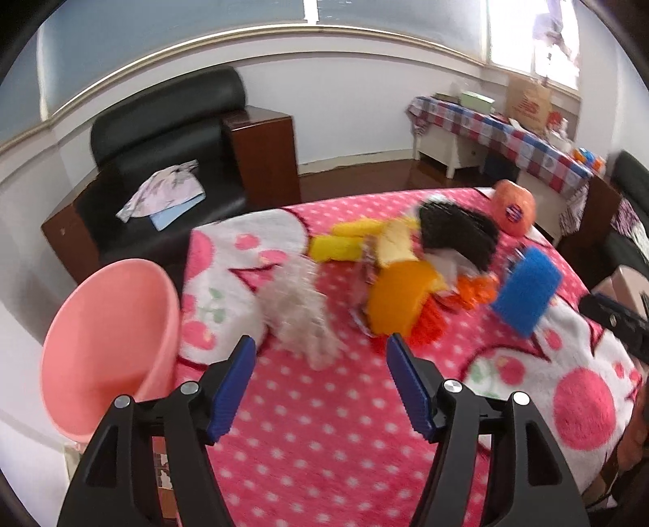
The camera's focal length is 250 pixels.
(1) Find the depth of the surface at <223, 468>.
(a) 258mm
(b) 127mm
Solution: b
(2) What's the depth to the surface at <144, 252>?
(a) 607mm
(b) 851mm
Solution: a
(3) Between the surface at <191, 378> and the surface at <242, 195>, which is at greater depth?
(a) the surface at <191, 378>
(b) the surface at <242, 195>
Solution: b
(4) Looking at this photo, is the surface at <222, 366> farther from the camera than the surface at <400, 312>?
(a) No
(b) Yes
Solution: a
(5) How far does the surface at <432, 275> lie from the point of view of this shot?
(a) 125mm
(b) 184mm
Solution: b
